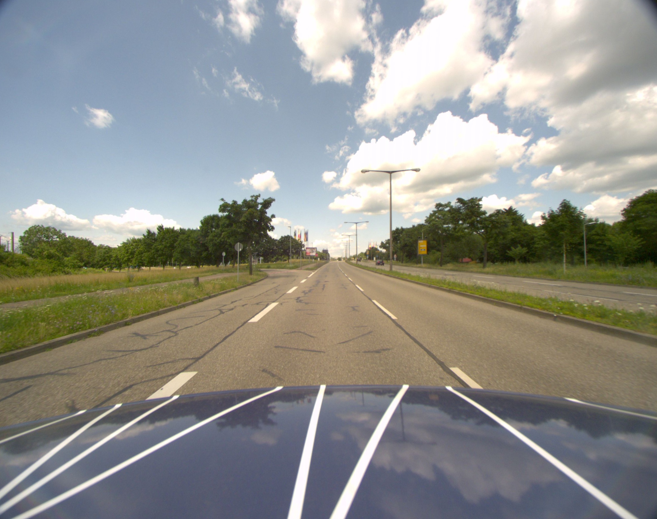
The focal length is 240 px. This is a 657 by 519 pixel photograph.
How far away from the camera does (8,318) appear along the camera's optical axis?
214 inches

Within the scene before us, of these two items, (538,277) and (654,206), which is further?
(654,206)

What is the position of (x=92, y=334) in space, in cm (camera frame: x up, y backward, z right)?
(-178, -561, -556)

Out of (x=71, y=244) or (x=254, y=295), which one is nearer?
(x=254, y=295)

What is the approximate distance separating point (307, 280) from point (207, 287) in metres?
9.10

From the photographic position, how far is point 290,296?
11688mm

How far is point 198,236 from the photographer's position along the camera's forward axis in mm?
50373

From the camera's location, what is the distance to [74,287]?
12990 millimetres

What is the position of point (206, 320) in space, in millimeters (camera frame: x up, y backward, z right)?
(-1851, -7284, -3708)

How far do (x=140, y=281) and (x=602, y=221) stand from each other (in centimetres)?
5763

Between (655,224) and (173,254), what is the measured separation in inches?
3464

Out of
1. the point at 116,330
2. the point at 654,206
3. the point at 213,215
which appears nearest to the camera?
the point at 116,330

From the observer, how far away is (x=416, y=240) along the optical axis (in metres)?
52.5

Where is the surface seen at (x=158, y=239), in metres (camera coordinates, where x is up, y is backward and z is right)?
(6.08, -73.55, -51.97)

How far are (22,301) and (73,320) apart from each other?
21.9 ft

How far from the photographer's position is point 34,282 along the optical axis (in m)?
12.0

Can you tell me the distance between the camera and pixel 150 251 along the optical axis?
243 feet

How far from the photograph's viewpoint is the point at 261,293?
13.3m

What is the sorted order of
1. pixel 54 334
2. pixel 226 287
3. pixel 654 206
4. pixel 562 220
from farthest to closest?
pixel 654 206 > pixel 562 220 > pixel 226 287 > pixel 54 334

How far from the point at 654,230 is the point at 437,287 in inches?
1346

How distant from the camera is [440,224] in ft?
130

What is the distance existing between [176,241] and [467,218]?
67.3 m

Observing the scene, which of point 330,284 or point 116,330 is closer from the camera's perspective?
point 116,330
